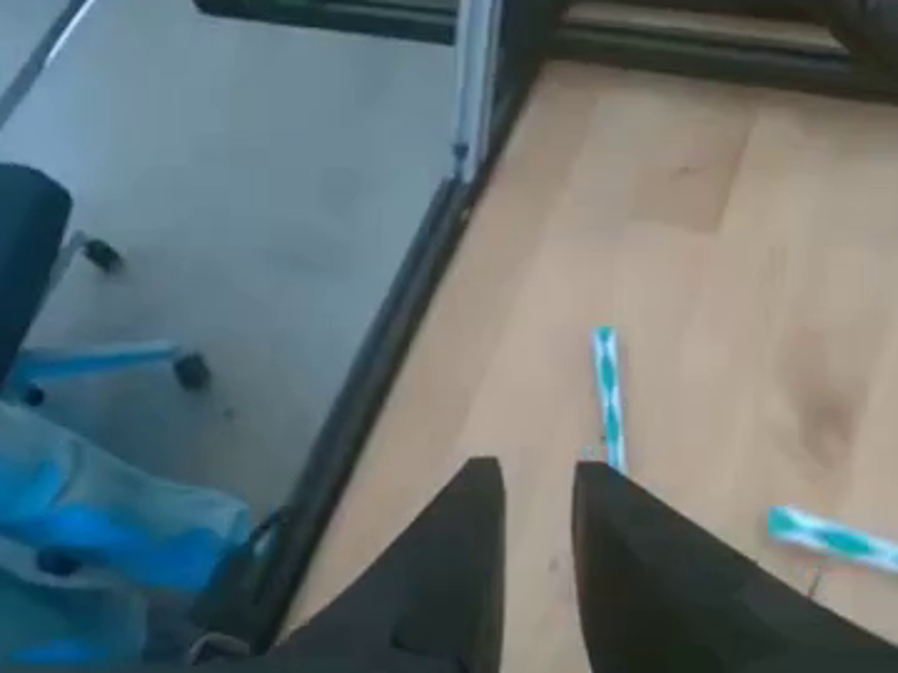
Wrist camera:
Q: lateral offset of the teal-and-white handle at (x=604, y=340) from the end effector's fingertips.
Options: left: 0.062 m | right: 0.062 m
right: 0.062 m
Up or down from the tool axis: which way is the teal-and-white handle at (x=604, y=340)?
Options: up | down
down
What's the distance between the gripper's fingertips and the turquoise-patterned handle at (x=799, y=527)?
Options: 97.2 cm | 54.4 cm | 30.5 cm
30.5 cm
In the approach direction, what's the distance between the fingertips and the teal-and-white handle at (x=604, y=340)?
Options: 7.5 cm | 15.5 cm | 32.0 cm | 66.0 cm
32.0 cm
